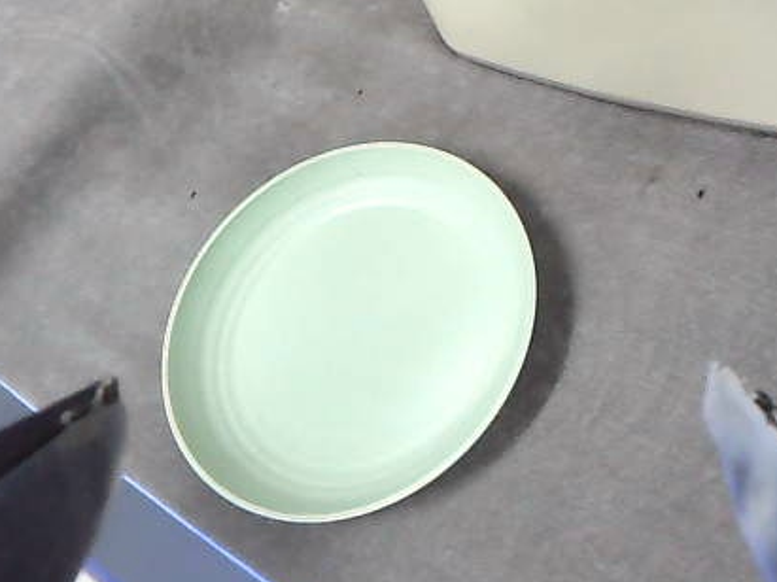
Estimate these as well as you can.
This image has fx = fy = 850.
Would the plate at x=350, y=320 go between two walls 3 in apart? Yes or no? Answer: no
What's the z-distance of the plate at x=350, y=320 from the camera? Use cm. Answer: 43.9 cm
